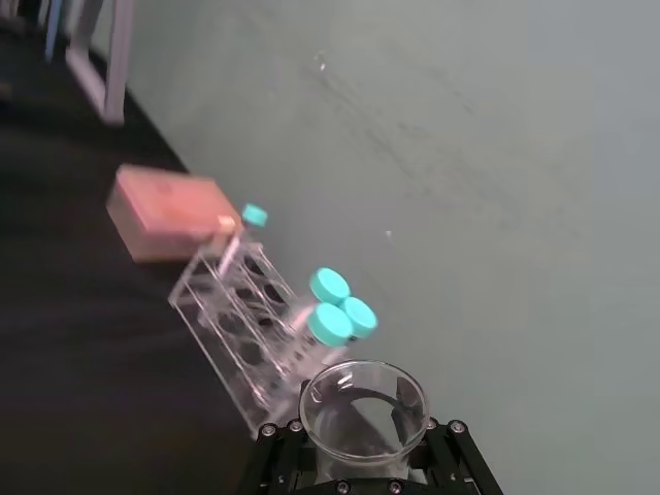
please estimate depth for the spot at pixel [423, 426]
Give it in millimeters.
129 mm
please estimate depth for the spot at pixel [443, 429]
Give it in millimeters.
136 mm
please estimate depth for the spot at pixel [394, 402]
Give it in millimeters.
146 mm
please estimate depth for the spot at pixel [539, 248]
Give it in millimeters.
579 mm
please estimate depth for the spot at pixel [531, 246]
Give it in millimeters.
586 mm
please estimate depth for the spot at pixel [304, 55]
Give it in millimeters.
787 mm
